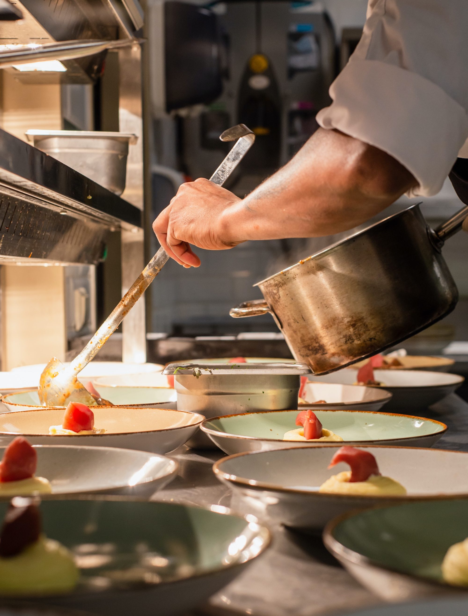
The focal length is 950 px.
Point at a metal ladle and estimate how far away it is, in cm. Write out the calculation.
Location: (63, 375)
Endpoints: (48, 405), (250, 131)
Size in the image = √((250 - 48)² + (405 - 131)²) = 340 px
Real size ≈ 38.5 cm
Distance = focal length × real size / size in the image = 950 × 38.5 / 340 = 107.6 cm
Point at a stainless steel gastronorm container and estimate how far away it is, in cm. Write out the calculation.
Location: (235, 389)
Endpoints: (177, 395), (310, 372)
Size in the image = √((310 - 177)² + (395 - 372)²) = 135 px
Real size ≈ 14.5 cm
Distance = focal length × real size / size in the image = 950 × 14.5 / 135 = 102.0 cm
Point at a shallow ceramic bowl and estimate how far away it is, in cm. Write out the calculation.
Location: (335, 421)
Endpoints: (204, 430), (446, 429)
Size in the image = √((446 - 204)² + (430 - 429)²) = 242 px
Real size ≈ 24.9 cm
Distance = focal length × real size / size in the image = 950 × 24.9 / 242 = 97.7 cm
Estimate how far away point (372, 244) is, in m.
0.978
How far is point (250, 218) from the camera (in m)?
0.897
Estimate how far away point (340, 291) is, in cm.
98.8
